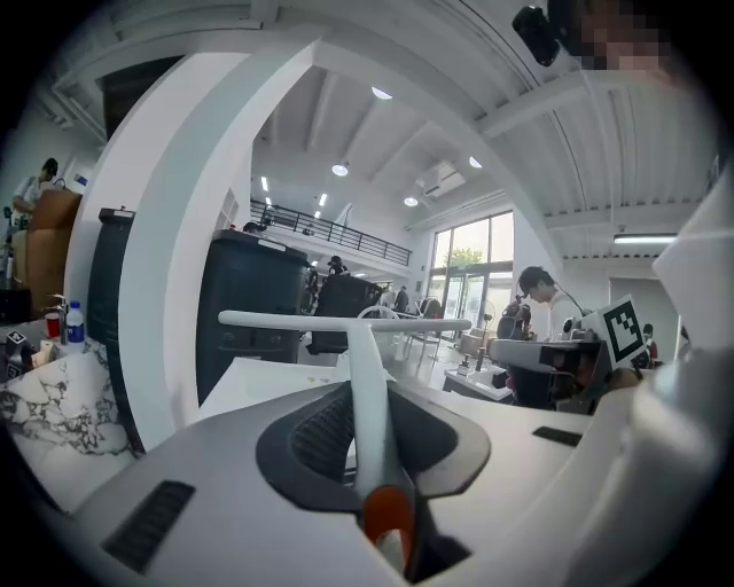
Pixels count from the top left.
Guess how far the spot at x=341, y=361 is from the lens. Use metres. around 0.68 m
The spot at x=397, y=140 is how far from the camera? Use metres. around 3.94 m
How far does the spot at x=395, y=198 lie from the point of view of this shot? Use metres. around 6.24 m
Given the spot at x=496, y=297 and the spot at x=307, y=220, return the one closer to the camera. the spot at x=496, y=297
